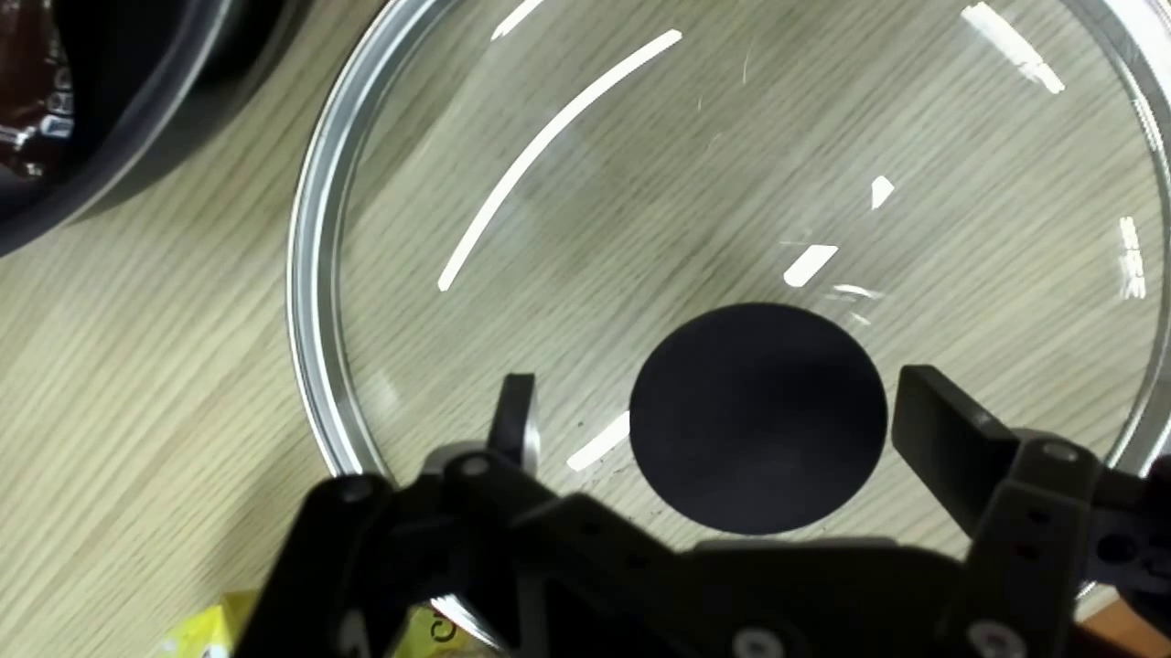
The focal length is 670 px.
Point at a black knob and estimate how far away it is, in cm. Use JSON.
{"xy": [757, 419], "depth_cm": 15.0}
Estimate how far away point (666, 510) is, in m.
0.237
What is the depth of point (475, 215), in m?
0.213
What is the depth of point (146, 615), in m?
0.273
